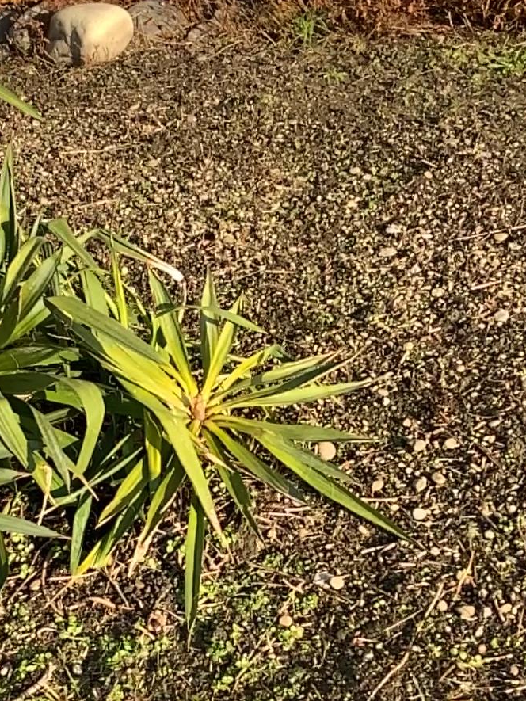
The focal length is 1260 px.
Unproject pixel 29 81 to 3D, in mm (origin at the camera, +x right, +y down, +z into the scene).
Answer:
(-865, -991, 4725)

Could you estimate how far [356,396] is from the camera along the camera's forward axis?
8.40 ft

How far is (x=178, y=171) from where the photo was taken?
377cm

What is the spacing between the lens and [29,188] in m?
3.64

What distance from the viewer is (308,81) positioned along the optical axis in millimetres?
4571

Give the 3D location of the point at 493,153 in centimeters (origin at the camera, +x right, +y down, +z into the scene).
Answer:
(68, -58, 380)

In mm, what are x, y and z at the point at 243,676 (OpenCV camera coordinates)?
(-29, 492, 1871)

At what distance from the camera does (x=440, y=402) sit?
252 cm

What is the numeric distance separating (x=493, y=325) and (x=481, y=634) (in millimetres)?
1041

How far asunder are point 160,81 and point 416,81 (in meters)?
0.91

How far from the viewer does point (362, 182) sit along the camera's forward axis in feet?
11.9

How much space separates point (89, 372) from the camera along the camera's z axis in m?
2.38

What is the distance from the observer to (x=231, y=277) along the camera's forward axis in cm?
307

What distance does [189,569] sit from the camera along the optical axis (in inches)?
82.0
